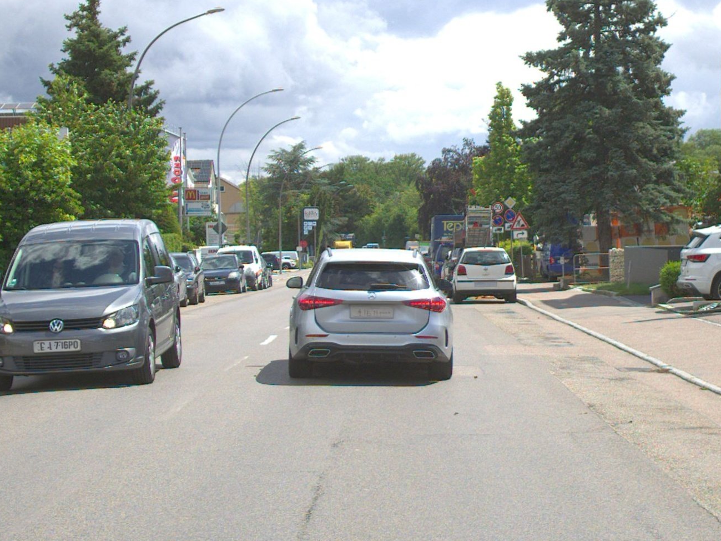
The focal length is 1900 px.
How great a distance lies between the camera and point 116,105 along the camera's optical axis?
6810cm

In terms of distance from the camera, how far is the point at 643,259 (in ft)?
197

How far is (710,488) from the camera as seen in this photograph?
1188cm

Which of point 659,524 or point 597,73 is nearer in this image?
point 659,524

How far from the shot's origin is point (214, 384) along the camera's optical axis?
19.9m

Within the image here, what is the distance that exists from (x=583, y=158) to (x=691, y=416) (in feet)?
164

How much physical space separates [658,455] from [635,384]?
22.9ft

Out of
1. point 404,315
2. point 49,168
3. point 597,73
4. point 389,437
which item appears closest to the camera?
point 389,437

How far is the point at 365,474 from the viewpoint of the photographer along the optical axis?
41.2 ft

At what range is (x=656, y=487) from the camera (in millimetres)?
11909

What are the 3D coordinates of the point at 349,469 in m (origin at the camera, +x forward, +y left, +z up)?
(12.90, 0.07, -1.34)

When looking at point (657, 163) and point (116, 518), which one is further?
point (657, 163)

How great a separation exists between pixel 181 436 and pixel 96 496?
141 inches

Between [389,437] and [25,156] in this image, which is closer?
[389,437]

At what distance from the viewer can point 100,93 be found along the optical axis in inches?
3053

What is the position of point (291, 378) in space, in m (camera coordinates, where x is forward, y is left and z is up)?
(21.11, 0.76, -1.19)

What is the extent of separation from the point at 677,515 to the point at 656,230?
186ft

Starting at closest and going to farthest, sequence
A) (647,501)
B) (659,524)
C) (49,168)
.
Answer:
(659,524), (647,501), (49,168)

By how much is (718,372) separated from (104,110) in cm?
4672

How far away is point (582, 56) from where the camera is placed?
211 feet

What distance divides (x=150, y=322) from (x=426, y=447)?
688cm

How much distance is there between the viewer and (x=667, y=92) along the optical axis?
65.8 metres

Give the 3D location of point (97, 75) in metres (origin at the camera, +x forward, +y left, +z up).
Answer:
(78.58, 10.81, 7.97)
